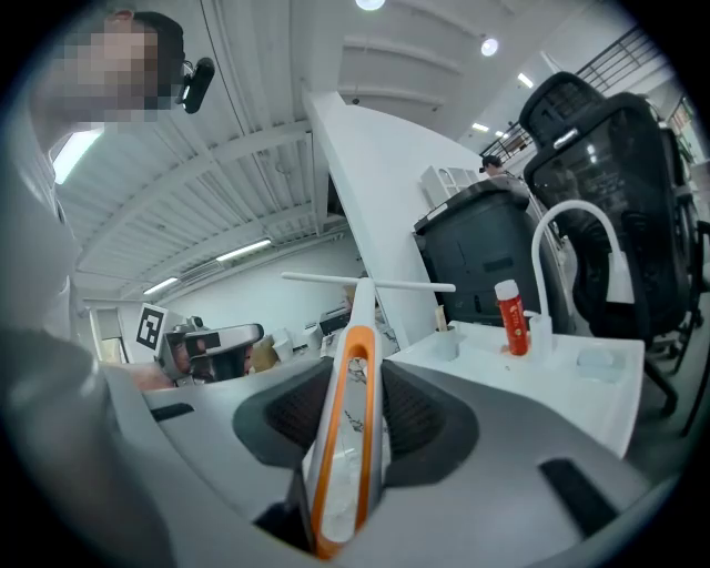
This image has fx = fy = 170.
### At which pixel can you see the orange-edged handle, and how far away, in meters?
x=346, y=434, 0.859m

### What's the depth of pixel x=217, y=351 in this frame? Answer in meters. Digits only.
0.176

